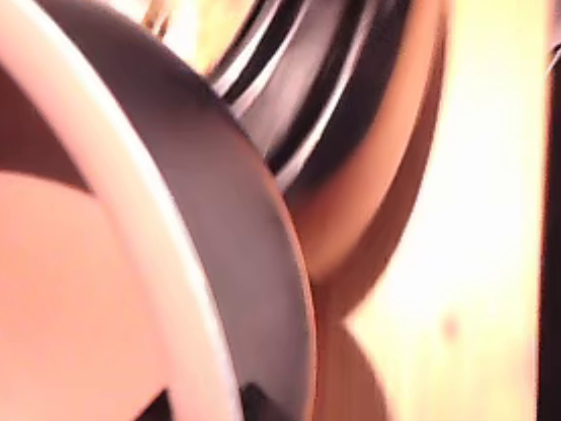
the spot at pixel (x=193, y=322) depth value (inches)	4.3
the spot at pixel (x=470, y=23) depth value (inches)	17.7
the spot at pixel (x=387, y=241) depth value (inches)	17.1
